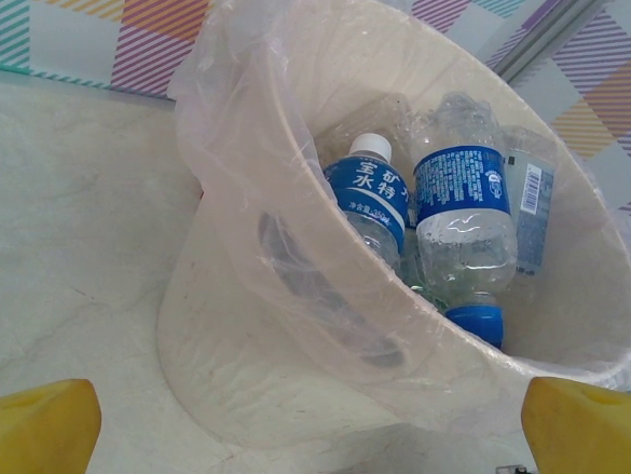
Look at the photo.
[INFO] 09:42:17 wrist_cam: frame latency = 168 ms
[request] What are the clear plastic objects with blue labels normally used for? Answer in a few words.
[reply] Holding drinking water
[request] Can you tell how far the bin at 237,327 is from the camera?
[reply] about 237 mm
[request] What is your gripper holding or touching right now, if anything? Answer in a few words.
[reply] Nothing
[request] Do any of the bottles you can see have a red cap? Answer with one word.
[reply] No
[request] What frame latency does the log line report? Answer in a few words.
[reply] 168 ms
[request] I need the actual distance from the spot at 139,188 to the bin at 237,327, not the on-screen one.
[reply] about 297 mm
